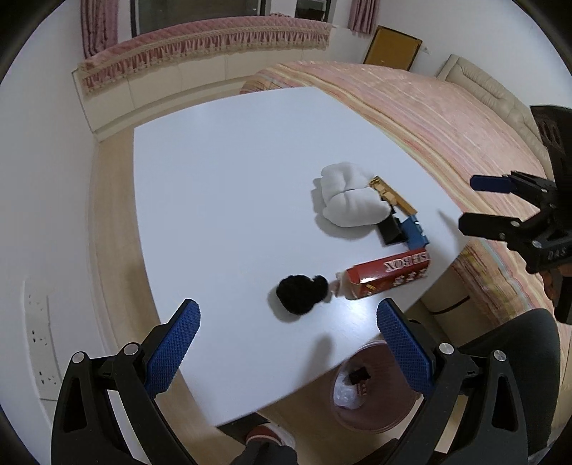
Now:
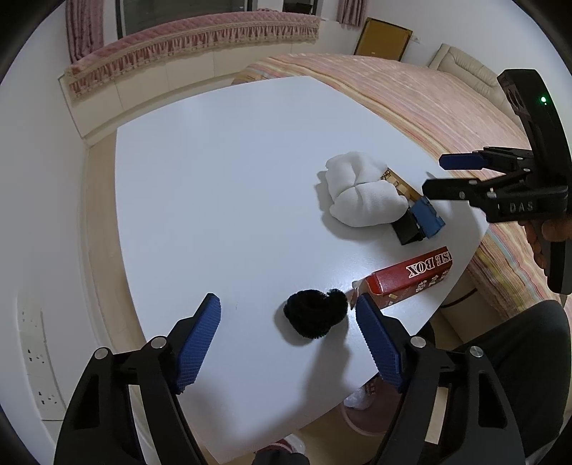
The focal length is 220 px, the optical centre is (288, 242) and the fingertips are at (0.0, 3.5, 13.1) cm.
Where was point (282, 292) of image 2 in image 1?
[275, 276]
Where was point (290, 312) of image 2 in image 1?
[281, 293]
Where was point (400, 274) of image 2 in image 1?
[379, 268]
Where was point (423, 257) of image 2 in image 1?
[402, 255]
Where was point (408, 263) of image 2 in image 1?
[387, 259]
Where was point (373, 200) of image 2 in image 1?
[358, 204]
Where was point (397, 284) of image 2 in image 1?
[375, 277]
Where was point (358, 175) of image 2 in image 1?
[347, 182]
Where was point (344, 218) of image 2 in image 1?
[334, 219]
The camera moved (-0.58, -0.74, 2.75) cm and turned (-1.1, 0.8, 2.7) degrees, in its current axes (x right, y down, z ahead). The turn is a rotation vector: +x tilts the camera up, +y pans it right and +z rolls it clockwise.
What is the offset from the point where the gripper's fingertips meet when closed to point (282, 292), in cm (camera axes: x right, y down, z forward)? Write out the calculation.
Same point in image 1: (275, 276)
Lens distortion: small
Corrected for the turn = (275, 276) rotated by (1.1, -0.8, -2.7) degrees = (273, 272)
Parallax in y = 272 - 292 = -20 px
Pixels from centre = 272 - 242 = 30 px
Depth = (focal length * move down - pixels from centre * move ahead) / parallax = (220 * (-0.74) - 30 * 2.75) / (-20) = (-162.8 - 82.5) / (-20) = -245.3 / (-20) = 12.3 cm
Right of the camera = (x - centre x) * depth / focal length = (282 - 288) * 12.3 / 220 = -0.3 cm
Down from the camera = (y - centre y) * depth / focal length = (292 - 242) * 12.3 / 220 = 2.8 cm
Offset = (right, down, depth) - fingertips = (-0.3, 2.8, 12.3) - (0.0, 3.5, 13.1) = (-0.3, -0.7, -0.8) cm
Between the fingers? yes
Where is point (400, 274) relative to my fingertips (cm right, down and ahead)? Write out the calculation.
Same point in image 1: (379, 268)
Lens distortion: too large to triangulate
Depth ≈ 12.5 cm
Right of the camera ≈ 7.1 cm
Down from the camera ≈ 2.0 cm
Offset = (right, down, depth) - fingertips = (7.1, 2.0, 12.5) - (0.0, 3.5, 13.1) = (7.1, -1.5, -0.6) cm
Between the fingers? no
